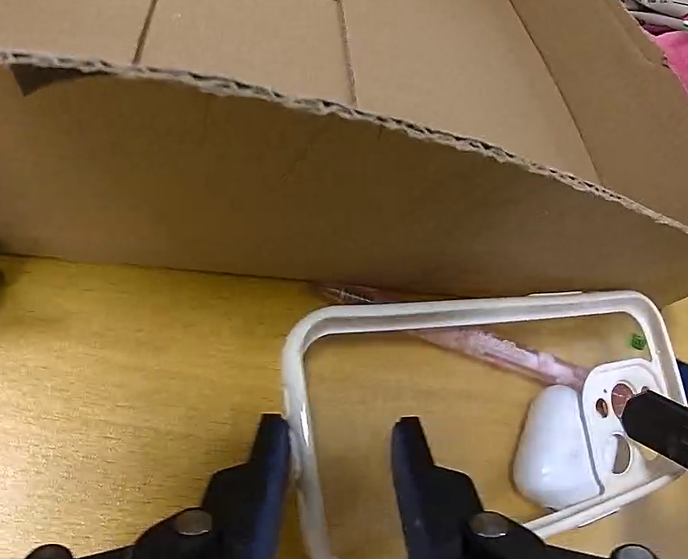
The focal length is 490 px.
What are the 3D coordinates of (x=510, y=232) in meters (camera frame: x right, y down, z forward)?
(0.042, -0.012, 0.119)

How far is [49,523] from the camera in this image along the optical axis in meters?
0.092

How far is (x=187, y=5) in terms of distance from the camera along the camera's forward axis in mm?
183

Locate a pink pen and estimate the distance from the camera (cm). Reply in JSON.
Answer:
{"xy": [504, 358], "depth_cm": 16.7}

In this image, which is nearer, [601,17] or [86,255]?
[86,255]

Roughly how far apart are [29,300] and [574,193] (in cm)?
13.9

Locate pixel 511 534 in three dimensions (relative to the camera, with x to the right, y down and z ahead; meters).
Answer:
(0.029, 0.044, 0.073)

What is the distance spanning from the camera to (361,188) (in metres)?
0.096

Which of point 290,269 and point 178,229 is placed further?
point 290,269

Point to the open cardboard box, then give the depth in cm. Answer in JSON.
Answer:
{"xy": [265, 150], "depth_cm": 8.1}

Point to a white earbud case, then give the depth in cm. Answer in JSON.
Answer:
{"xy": [551, 445], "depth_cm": 14.3}

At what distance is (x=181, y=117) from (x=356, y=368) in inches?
3.81

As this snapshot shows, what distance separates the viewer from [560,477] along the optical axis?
0.455ft

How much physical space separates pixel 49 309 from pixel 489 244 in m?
0.120

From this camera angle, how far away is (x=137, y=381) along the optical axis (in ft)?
0.386

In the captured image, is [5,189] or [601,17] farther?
[601,17]

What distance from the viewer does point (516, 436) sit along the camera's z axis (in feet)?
0.527

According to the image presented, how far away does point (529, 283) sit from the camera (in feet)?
0.530

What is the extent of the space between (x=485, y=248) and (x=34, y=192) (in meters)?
0.112

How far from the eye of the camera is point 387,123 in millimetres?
76
